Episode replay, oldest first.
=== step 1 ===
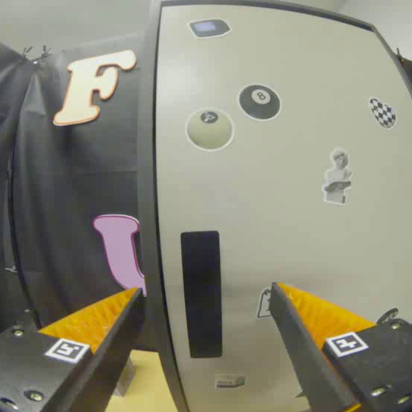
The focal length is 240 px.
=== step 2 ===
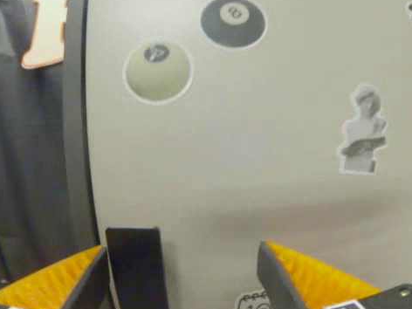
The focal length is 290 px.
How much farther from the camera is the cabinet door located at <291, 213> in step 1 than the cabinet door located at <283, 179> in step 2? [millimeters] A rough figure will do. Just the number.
23
